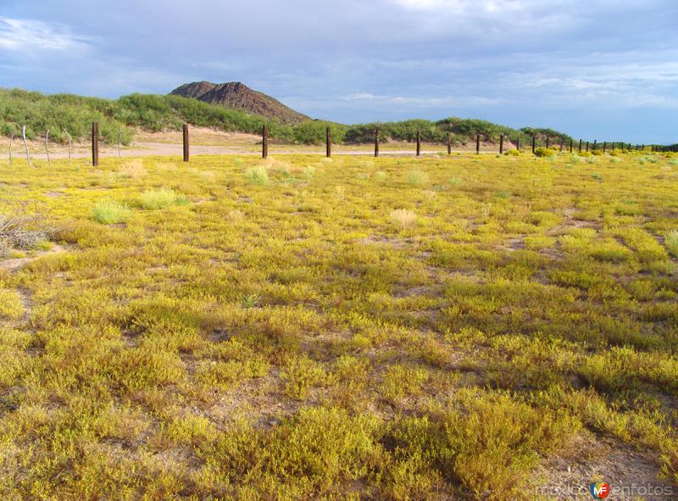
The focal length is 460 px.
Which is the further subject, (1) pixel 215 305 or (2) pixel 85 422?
(1) pixel 215 305

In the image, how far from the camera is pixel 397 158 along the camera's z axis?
114ft

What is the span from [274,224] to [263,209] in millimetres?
1924

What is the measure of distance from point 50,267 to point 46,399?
4.05 meters

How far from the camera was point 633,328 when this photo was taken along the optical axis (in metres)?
5.08

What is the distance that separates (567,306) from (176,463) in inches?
192

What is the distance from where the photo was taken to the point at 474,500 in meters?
2.78

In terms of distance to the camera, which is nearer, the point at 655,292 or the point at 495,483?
the point at 495,483

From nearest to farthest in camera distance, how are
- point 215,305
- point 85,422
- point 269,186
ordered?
point 85,422, point 215,305, point 269,186

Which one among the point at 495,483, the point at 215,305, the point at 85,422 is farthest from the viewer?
the point at 215,305

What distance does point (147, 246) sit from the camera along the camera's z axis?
8.52 metres

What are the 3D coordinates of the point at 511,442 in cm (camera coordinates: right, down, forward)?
(120, 134, 320)

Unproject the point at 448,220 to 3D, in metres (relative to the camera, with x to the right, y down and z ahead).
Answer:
(2.85, -0.77, 11.93)

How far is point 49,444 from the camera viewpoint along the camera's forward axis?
10.5 feet

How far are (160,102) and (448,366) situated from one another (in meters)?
63.9

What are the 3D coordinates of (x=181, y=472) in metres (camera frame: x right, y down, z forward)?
(-1.01, 1.43, 2.96)

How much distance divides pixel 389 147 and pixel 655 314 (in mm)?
55016

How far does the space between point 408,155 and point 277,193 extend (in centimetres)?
2677

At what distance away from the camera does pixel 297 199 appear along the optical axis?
14.7 metres

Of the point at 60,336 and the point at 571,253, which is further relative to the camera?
the point at 571,253

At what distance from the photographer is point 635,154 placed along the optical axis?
2552 inches

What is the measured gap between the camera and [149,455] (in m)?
3.07

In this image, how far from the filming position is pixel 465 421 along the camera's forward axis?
337cm
